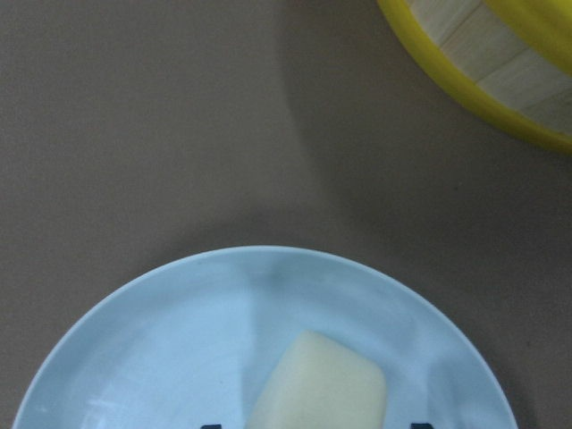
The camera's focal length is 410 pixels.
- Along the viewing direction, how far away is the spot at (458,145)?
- 164 mm
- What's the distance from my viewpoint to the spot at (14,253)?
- 163 mm
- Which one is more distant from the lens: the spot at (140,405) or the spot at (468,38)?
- the spot at (140,405)
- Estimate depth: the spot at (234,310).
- 150 mm
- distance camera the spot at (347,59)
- 163 mm
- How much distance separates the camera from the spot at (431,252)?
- 164 mm
